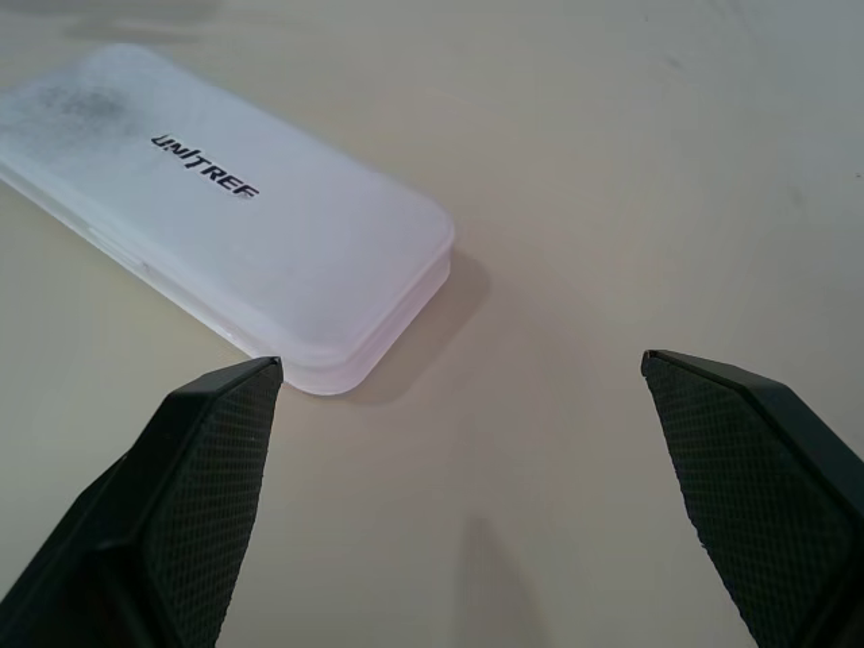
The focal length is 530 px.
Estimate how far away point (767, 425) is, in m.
0.067
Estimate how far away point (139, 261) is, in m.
0.172
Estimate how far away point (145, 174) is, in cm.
18.1
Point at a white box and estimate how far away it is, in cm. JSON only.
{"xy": [304, 255], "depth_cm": 16.8}
